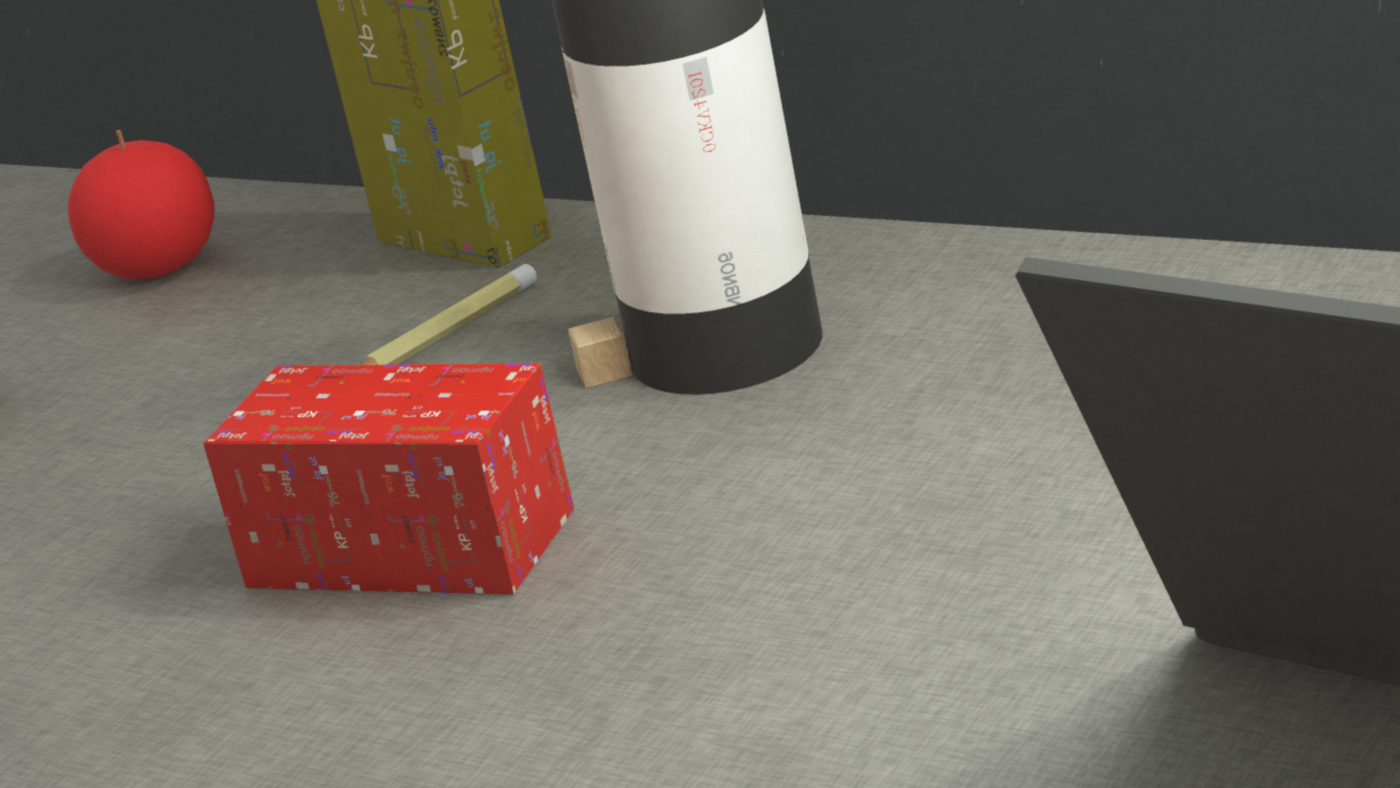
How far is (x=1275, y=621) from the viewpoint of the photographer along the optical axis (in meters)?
0.973

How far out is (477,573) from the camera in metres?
1.130

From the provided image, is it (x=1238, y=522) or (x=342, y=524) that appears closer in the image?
(x=1238, y=522)

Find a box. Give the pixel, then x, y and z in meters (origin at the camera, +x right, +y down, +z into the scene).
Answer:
(392,477), at (-0.120, 0.033, 1.121)

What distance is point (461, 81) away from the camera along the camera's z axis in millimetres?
1382

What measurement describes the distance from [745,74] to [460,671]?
0.289 metres

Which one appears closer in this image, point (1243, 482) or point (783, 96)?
point (1243, 482)

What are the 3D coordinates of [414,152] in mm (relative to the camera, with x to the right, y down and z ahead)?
(-142, -120, 1427)

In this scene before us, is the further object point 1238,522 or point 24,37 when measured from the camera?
point 24,37

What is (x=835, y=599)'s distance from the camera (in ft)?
3.551

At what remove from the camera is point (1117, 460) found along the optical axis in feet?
3.094

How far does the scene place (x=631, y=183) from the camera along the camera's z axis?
1218 millimetres

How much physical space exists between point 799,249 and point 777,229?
0.022 meters

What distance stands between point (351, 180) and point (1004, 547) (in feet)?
2.744

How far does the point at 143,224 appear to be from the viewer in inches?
57.29

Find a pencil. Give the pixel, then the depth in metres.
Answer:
[453, 317], 1.361 metres

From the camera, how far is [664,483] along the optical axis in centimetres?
119.0

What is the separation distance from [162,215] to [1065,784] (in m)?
0.680

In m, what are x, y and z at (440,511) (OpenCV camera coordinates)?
(-0.101, 0.046, 1.121)
